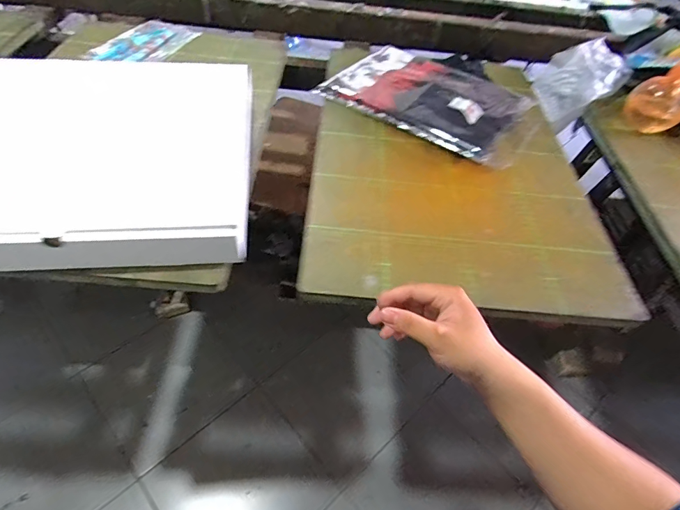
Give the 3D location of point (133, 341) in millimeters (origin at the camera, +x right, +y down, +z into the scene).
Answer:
(-726, 303, 1398)

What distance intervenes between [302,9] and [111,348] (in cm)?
120.9

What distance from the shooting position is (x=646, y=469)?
1.075 ft

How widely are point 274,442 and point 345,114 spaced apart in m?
1.025

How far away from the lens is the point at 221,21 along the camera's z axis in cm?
92.3

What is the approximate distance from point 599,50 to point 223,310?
129.7 centimetres

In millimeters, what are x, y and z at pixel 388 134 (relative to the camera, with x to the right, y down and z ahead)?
(79, -198, 651)

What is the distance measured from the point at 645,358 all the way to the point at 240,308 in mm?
1530

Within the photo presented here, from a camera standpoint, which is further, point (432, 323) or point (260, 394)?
point (260, 394)

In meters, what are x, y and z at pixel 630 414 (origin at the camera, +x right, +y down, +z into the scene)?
(1.161, 0.640, 1.590)

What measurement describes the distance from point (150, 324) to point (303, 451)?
2.323ft

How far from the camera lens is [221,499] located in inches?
45.53

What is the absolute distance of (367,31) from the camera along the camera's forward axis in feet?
3.088

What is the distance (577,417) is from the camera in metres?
0.341

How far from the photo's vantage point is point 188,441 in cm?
121.3

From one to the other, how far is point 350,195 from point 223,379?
97.3 centimetres

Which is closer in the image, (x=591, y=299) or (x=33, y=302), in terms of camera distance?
(x=591, y=299)

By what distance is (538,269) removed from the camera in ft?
1.628

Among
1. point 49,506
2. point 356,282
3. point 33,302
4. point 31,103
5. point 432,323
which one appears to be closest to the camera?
point 432,323

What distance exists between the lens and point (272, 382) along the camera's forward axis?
4.308 feet

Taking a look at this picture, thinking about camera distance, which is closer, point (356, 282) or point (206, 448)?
point (356, 282)

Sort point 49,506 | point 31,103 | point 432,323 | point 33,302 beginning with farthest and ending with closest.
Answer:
point 33,302 > point 49,506 > point 31,103 > point 432,323

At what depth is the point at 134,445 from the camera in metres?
1.229
